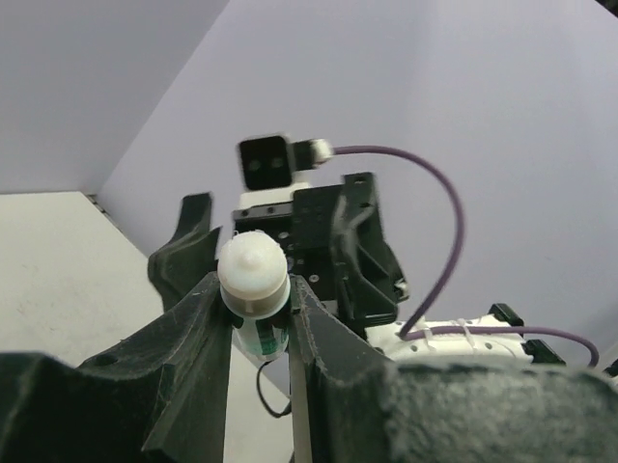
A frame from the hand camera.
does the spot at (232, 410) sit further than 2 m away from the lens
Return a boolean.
False
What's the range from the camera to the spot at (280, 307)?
Roughly 0.112 m from the viewpoint.
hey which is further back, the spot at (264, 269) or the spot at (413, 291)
That would be the spot at (413, 291).
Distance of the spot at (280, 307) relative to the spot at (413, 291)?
I get 0.807 m.
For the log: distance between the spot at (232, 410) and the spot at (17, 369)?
It comes to 0.755 m.
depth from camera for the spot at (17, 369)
That's 0.032 m.
